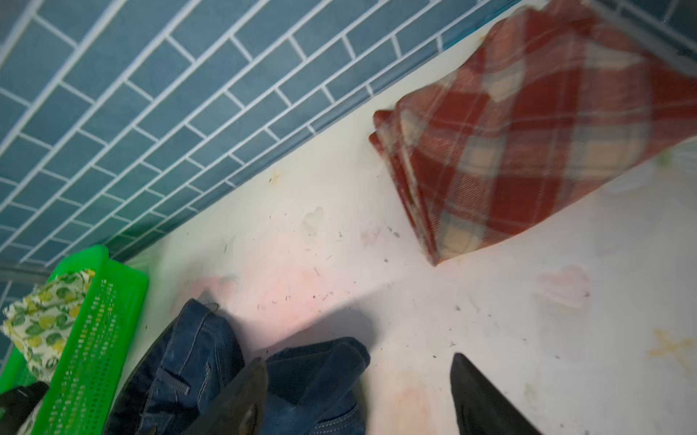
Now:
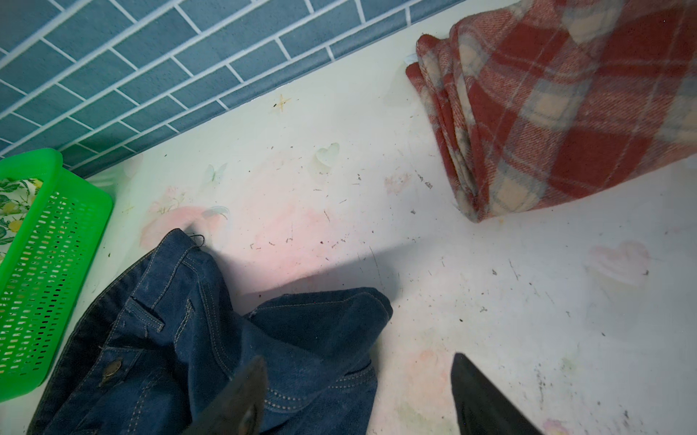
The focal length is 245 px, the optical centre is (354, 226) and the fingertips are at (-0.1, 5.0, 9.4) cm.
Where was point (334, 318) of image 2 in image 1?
[317, 368]
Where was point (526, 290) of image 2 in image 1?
[486, 322]
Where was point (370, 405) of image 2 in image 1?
out of view
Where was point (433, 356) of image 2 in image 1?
[414, 393]
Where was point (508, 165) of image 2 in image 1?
[450, 215]
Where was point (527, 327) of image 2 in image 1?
[491, 357]
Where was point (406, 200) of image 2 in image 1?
[379, 250]
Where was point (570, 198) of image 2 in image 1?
[507, 236]
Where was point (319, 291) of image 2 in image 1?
[312, 343]
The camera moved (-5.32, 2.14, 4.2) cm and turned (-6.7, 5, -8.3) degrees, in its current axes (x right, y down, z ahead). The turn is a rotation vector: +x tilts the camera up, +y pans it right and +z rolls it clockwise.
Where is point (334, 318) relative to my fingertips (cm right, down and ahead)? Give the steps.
Match in image 1: (317, 368)
Lens distortion: small
Without the rotation = (317, 368) rotated by (6.7, -5, 8.3) degrees = (280, 327)
Parallax in x = 280 - 334 = -54 px
Pixels from centre = 280 - 354 = -74 px
Depth = (focal length * move right - pixels from centre * move ahead) / parallax = (245 * (-5.32) - (-74) * 4.2) / (-54) = (-1303.4 - (-310.8)) / (-54) = -992.6 / (-54) = 18.4 cm
Right of the camera: about -1.5 cm
Down from the camera: about 6.4 cm
Offset = (right, down, depth) - fingertips = (-1.5, 6.4, 18.4) - (-0.1, 5.0, 9.4) = (-1.4, 1.4, 9.0) cm
Between the fingers? no
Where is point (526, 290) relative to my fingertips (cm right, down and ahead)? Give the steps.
Match in image 1: (486, 322)
Lens distortion: small
Without the rotation = (486, 322) rotated by (6.7, -5, 8.3) degrees = (443, 302)
Parallax in x = 443 - 526 = -83 px
Pixels from centre = 443 - 354 = 89 px
Depth = (focal length * move right - pixels from centre * move ahead) / parallax = (245 * (-5.32) - 89 * 4.2) / (-83) = (-1303.4 - 373.8) / (-83) = -1677.2 / (-83) = 20.2 cm
Right of the camera: about 14.2 cm
Down from the camera: about 4.9 cm
Offset = (right, down, depth) - fingertips = (14.2, 4.9, 20.2) - (-0.1, 5.0, 9.4) = (14.3, -0.1, 10.8) cm
Between the fingers? no
